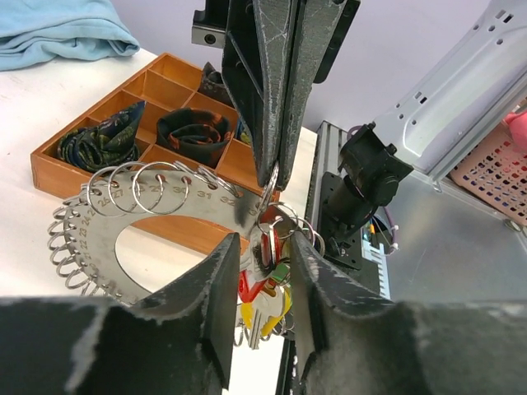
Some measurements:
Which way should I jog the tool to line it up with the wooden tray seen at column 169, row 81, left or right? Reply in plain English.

The lateral correction needed for the wooden tray seen at column 169, row 81 is to the left.

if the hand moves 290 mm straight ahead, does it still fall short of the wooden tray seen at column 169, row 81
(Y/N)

Y

